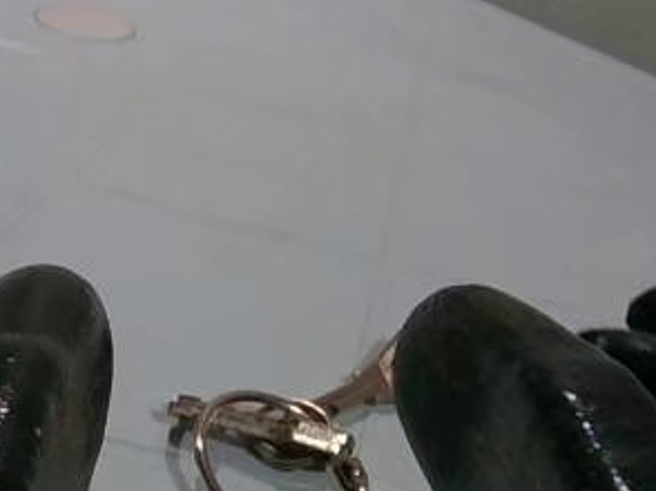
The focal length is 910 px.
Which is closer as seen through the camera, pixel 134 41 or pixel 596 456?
pixel 596 456

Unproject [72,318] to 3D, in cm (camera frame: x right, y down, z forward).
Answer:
(-2.6, 0.7, 9.1)

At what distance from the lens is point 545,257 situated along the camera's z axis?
1.064 feet

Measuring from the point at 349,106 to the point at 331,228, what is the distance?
0.131m

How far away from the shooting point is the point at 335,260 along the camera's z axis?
279 mm

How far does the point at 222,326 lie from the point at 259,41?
27.5 centimetres

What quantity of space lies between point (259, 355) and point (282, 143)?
147mm

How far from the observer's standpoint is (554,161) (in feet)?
1.393

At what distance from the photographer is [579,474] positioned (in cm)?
7.0

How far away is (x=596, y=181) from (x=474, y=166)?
0.061m

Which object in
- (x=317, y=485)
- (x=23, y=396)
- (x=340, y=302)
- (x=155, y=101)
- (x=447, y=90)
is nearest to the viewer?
(x=23, y=396)

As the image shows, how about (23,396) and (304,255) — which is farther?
(304,255)

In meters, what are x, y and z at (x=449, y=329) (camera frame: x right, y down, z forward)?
(0.012, 0.009, 0.096)

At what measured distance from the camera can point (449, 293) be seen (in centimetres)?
10.8

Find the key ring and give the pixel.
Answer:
(280,467)

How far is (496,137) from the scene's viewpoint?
432 millimetres

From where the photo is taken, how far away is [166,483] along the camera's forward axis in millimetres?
175

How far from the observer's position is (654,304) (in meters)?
0.289
